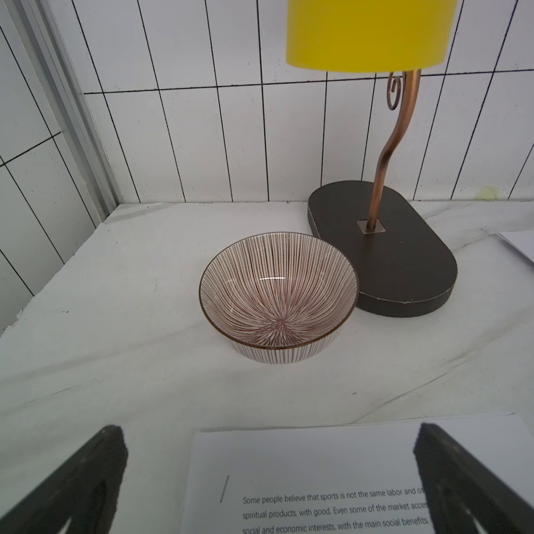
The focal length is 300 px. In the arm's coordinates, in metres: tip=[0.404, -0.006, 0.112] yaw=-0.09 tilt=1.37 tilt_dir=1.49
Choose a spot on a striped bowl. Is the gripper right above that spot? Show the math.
Striped bowl: pixel (277, 298)
Where the gripper would land: (272, 526)
Offset right in the picture ~ 0.010 m
Offset up in the picture ~ 0.135 m
Picture right, in the arm's axes = (cos(yaw), sin(yaw)) = (cos(-0.09), sin(-0.09)) = (0.996, -0.090)
Picture up, in the arm's axes = (-sin(yaw), cos(yaw)) = (0.090, 0.996)
Move = offset right * picture right + offset up * picture up = 0.010 * (0.996, -0.090) + 0.135 * (0.090, 0.996) = (0.022, 0.134) m
New position = tip + move = (0.404, -0.006) + (0.022, 0.134) = (0.426, 0.128) m
Length of the move = sqrt(0.022**2 + 0.134**2) = 0.136 m
Lined up (within 0.02 m)? 0.136 >= 0.02, so no
